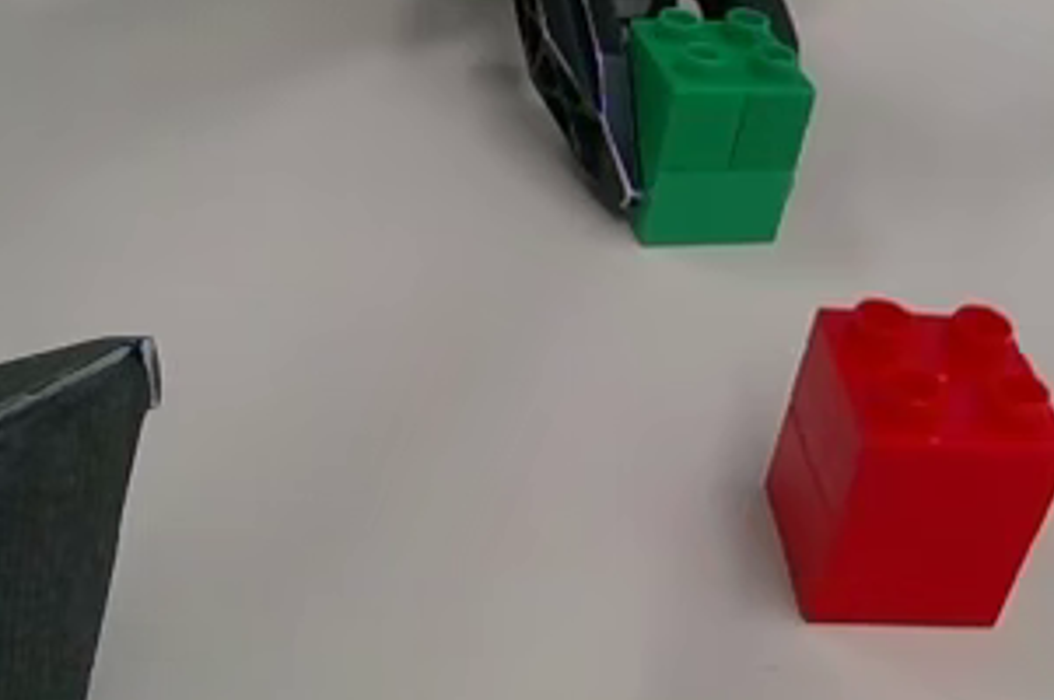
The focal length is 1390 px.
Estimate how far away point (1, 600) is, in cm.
7.4
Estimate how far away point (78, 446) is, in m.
0.09
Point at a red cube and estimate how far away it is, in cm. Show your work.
Pixel: (922, 456)
Opposite edges: (908, 625), (929, 314)
Apparent size = √((929 − 908)² + (625 − 314)²) = 312 px
Actual size ≈ 4.6 cm
Distance = focal length × actual size / apparent size = 1390 × 4.6 / 312 = 20.5 cm
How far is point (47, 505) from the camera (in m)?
0.08
